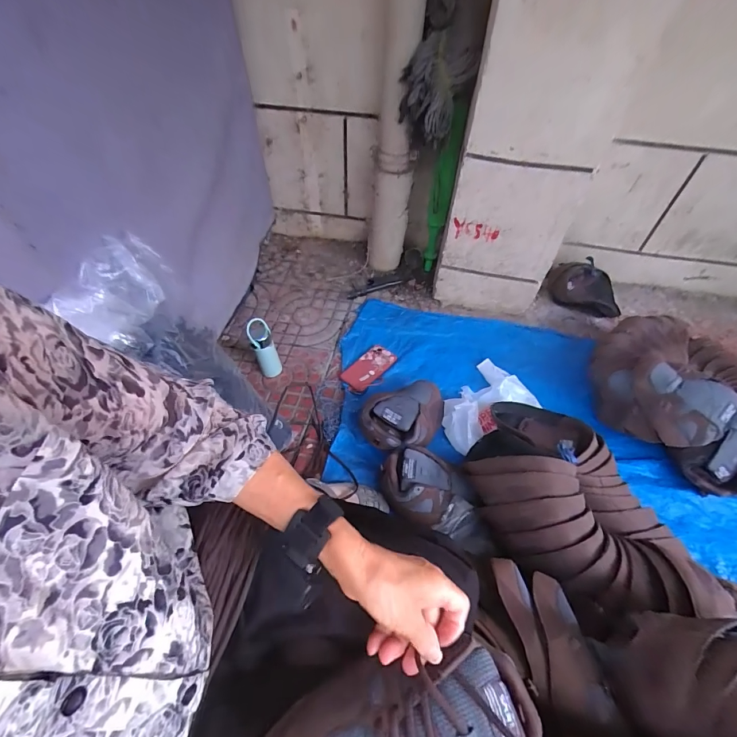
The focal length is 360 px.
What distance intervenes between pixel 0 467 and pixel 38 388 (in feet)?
0.148

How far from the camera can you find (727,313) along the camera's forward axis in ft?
3.985

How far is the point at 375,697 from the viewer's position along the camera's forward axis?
0.293 meters

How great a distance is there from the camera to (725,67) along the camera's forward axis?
0.740m

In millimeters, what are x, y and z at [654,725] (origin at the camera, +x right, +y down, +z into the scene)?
(270, 338, 342)

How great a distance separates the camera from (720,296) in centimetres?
125.7

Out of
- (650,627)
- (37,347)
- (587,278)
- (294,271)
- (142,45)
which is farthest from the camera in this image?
(294,271)

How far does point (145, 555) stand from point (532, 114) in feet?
3.317

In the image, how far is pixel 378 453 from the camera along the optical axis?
0.855 meters

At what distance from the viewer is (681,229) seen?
1112 mm

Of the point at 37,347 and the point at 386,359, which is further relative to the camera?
the point at 386,359

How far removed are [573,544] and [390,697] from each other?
16.04 inches

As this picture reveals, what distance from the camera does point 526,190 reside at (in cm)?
86.6

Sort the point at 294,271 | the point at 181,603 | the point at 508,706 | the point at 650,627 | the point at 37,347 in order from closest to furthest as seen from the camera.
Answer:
1. the point at 37,347
2. the point at 181,603
3. the point at 508,706
4. the point at 650,627
5. the point at 294,271

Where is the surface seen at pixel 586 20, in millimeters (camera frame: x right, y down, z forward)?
(391, -623, 649)

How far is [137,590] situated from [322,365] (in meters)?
0.811

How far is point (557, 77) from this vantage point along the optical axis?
735mm

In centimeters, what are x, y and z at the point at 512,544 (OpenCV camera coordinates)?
(24.5, 29.8, 61.4)

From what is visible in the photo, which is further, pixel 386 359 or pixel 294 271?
pixel 294 271

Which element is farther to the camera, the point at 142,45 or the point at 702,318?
the point at 702,318

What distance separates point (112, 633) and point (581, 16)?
104.0 cm

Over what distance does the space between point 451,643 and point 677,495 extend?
81.5cm

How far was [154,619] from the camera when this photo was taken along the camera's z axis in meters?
0.235
